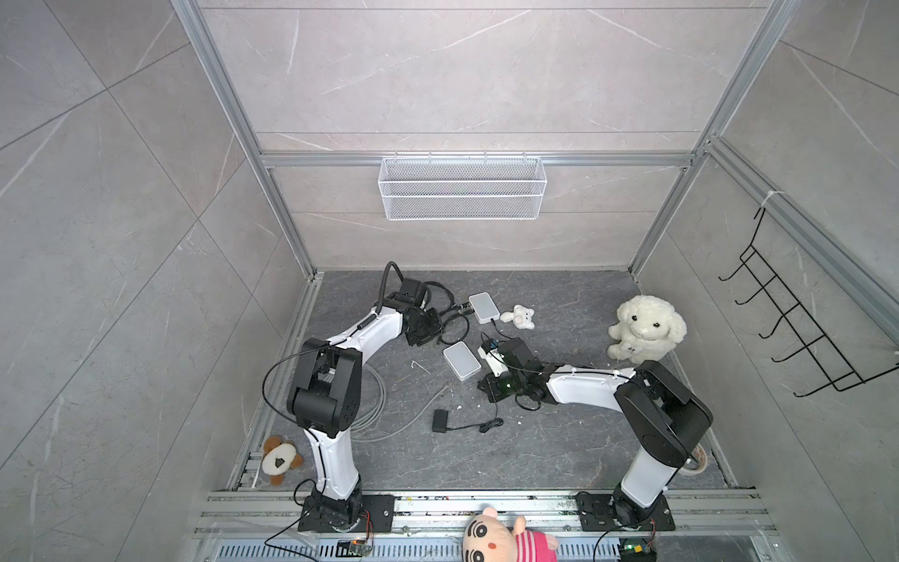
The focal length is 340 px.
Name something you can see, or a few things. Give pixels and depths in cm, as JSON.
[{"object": "grey cable bundle", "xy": [384, 397], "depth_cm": 91.0}, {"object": "brown white plush toy", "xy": [281, 457], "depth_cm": 79.6}, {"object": "small white plush toy", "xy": [520, 316], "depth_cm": 105.4}, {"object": "large white plush dog", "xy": [646, 331], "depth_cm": 87.0}, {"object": "pink striped cartoon doll", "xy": [488, 536], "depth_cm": 65.7}]
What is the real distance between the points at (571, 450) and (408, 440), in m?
0.407
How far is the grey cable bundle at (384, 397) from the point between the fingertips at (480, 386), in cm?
25.9
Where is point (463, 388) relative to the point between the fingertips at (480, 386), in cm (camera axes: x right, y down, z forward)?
-4.6, 1.1, 1.8
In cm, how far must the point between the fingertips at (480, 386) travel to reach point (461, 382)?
5.6
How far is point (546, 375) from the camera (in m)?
0.689
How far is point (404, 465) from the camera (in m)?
0.816
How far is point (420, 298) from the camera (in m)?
0.809
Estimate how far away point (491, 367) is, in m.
0.842
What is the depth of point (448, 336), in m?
1.058
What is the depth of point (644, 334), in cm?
87.2
